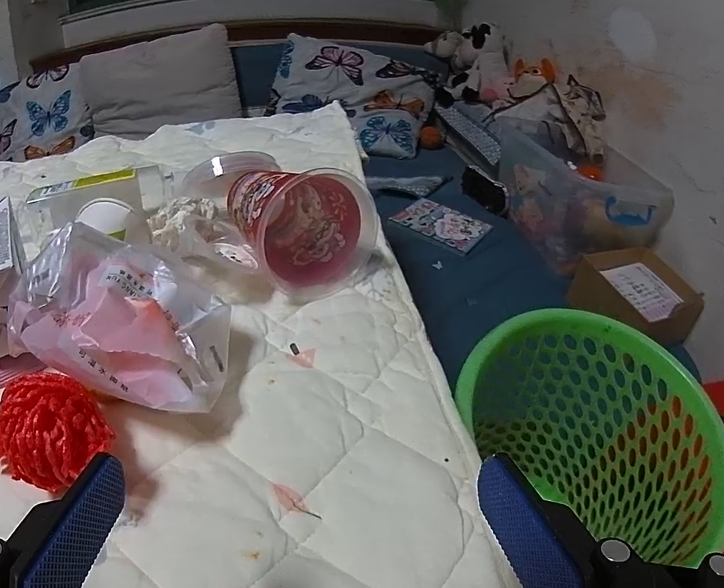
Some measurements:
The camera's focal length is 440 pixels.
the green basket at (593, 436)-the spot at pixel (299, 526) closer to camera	the spot at pixel (299, 526)
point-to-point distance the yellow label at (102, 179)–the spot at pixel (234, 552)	0.340 m
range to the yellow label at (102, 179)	0.345 m
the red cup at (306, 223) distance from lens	0.296 m
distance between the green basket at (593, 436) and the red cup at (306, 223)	0.377 m
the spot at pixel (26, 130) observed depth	1.264 m
